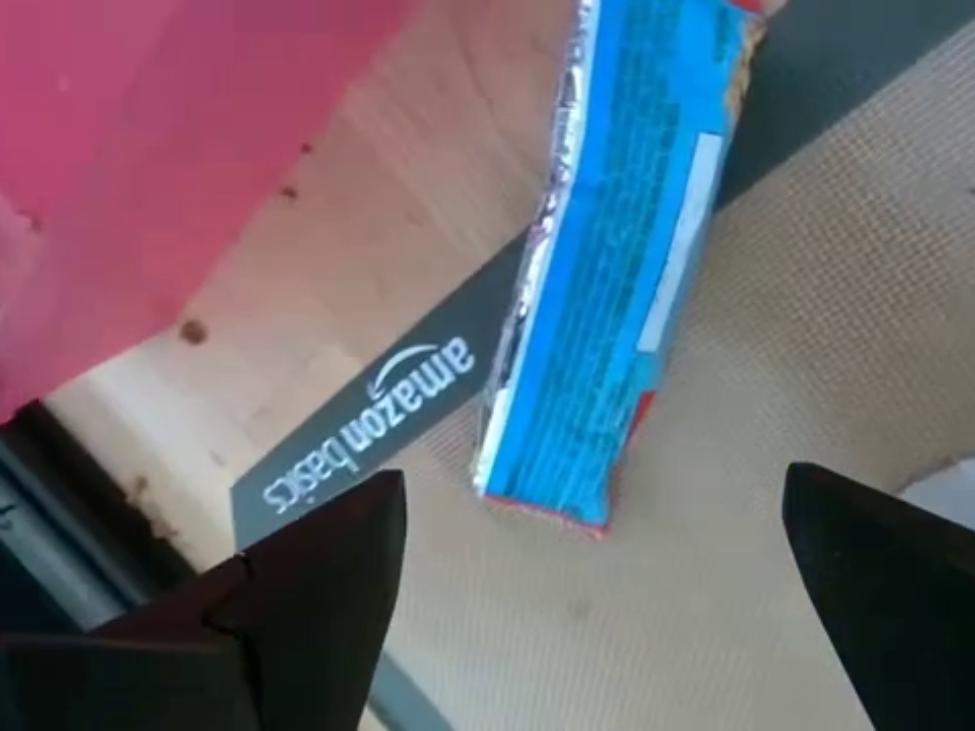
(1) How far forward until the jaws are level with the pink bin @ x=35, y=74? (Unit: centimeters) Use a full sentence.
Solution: For the fingertips to be even with the pink bin, the arm must advance 10.5 cm.
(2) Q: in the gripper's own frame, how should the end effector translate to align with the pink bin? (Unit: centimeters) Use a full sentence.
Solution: Lining up the fingers on the pink bin means moving them 15.1 cm left and 7.2 cm up.
